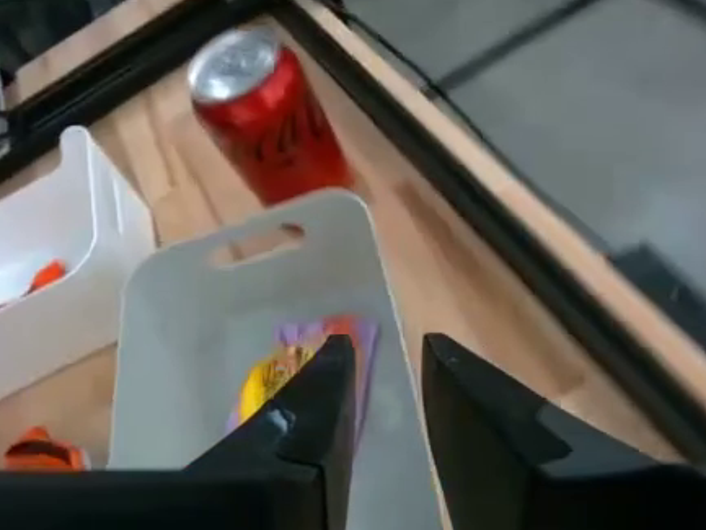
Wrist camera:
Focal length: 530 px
**Please report the distance between the lens and the spot at 137,393.
[A] 25.9 cm
[B] 14.7 cm**
A

**checking depth order, the spot at 222,69 or the spot at 67,408 nearer the camera?
[A] the spot at 67,408
[B] the spot at 222,69**
B

**Pick the nearer of the spot at 276,165 and the spot at 551,43.
[A] the spot at 551,43
[B] the spot at 276,165**
B

**Say the depth of the spot at 547,384.
[A] 14.2 cm
[B] 51.9 cm
[C] 7.4 cm
[D] 27.2 cm**
D

**What's the distance from my viewpoint to the spot at 152,335?
[A] 40.3 cm
[B] 28.4 cm**
B

**Judging from the image, how far is the spot at 276,165 from the spot at 222,69?
[A] 10.0 cm
[B] 5.8 cm**
B

